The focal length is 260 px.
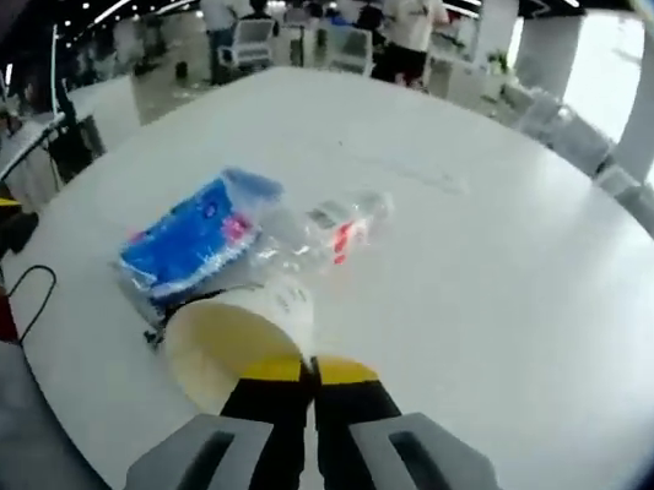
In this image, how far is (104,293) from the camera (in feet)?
0.722

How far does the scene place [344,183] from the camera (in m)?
0.370

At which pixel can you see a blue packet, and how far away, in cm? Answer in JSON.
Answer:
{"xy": [187, 239], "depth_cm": 23.4}

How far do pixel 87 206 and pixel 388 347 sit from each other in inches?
19.98

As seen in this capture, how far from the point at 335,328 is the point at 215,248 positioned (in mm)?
141

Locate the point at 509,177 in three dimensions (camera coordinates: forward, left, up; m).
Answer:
(0.452, -0.402, 0.144)

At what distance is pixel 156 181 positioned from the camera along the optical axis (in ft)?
1.161

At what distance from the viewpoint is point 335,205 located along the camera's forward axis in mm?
261

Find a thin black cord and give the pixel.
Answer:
[54,278]

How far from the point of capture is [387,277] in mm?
271

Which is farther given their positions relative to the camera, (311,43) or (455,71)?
(311,43)

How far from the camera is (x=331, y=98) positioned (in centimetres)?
62.3

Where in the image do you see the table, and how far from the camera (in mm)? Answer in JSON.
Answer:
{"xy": [500, 270], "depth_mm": 288}

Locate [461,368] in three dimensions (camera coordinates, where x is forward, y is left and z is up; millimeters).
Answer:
(208, -133, -119)

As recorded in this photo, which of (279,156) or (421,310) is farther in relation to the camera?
(279,156)

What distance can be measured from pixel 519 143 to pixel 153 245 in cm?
93.4

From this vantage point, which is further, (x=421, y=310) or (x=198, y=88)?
(x=198, y=88)

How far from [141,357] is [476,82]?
320.1 centimetres

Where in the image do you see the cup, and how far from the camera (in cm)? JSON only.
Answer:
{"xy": [232, 341], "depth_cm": 10.1}

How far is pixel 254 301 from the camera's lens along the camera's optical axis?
10.5cm

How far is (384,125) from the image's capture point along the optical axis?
0.523m
